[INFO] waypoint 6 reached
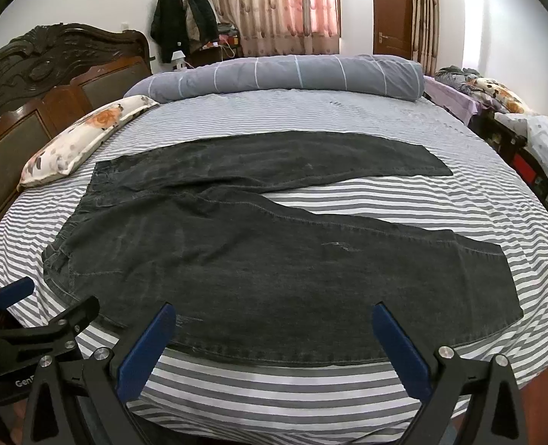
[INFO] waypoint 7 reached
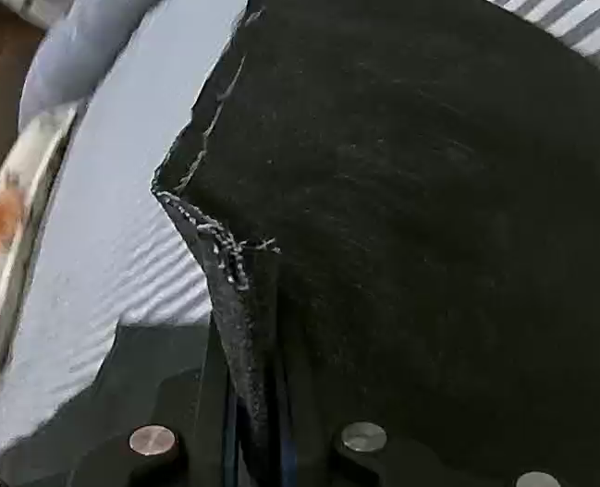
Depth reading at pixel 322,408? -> 8.5 centimetres
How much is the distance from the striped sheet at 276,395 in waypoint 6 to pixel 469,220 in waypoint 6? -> 39.0 centimetres
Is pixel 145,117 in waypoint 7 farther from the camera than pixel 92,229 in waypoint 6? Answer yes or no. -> yes
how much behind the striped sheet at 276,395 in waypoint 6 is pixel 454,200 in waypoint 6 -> 16.8 centimetres
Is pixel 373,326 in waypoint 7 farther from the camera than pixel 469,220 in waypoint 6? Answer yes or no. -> no
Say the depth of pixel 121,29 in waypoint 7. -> 101.1 centimetres
